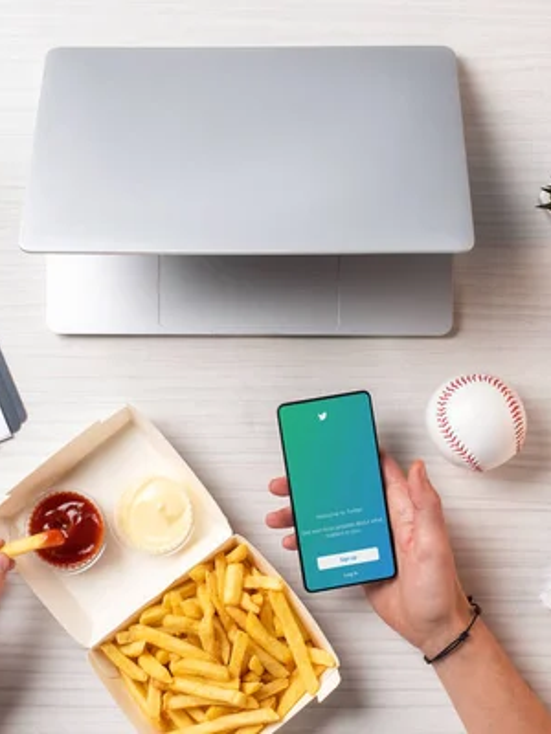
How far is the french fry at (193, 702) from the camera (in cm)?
76.6
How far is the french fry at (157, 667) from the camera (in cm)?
76.9
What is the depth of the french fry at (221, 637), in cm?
78.2
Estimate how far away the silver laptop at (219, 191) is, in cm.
68.9
